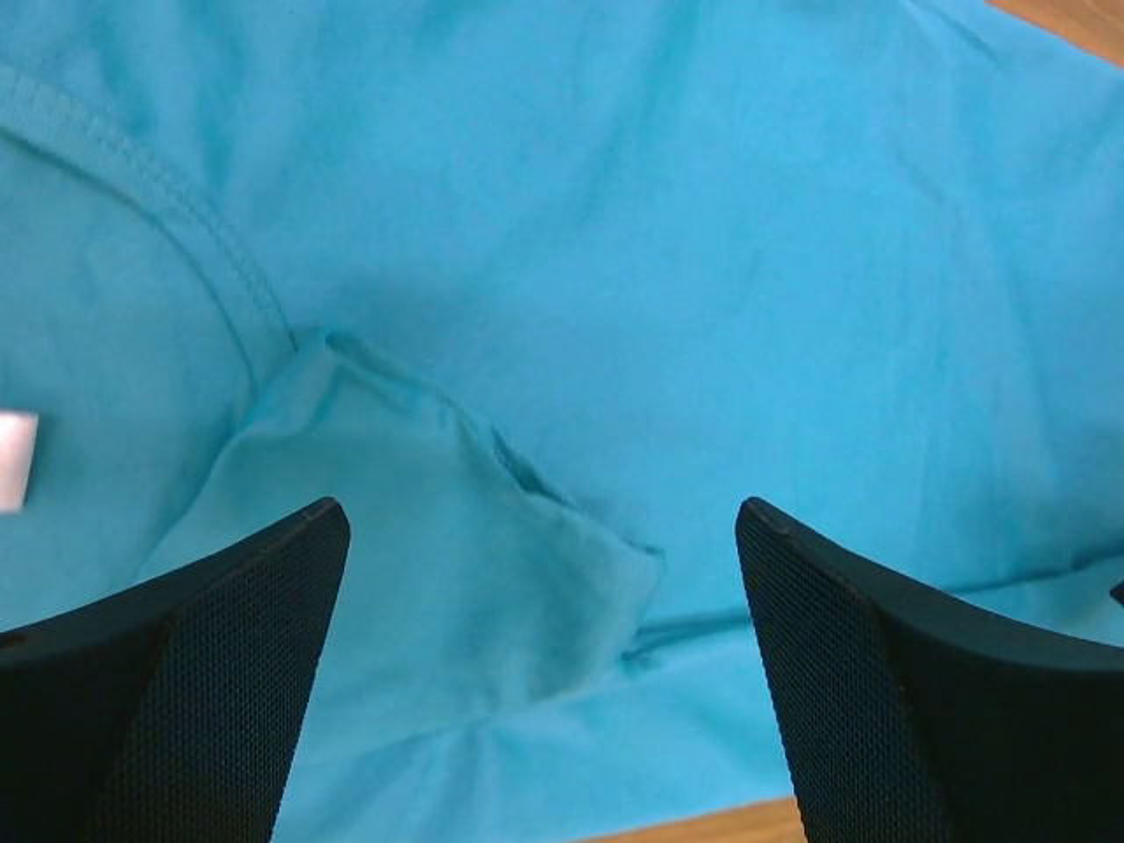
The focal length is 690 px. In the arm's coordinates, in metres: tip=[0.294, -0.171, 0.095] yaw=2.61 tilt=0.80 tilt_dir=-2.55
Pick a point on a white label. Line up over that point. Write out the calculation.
White label: at (18, 425)
Spot straight below the gripper: (452, 453)
Offset right in the image ≈ -0.110 m
Offset up in the image ≈ 0.017 m
Image right, in the arm's axes = (cos(yaw), sin(yaw)) = (cos(2.61), sin(2.61)) = (-0.862, 0.507)
Image up, in the arm's axes = (-sin(yaw), cos(yaw)) = (-0.507, -0.862)
Move = offset right · image right + offset up · image up = -0.110 · (-0.862, 0.507) + 0.017 · (-0.507, -0.862) = (0.086, -0.070) m
Goal = tip + move = (0.294, -0.171) + (0.086, -0.070) = (0.380, -0.241) m
Distance to move = √(0.086² + (-0.070)²) = 0.111 m
Lined up before the move (within 0.02 m)? 0.111 ≥ 0.02, so no
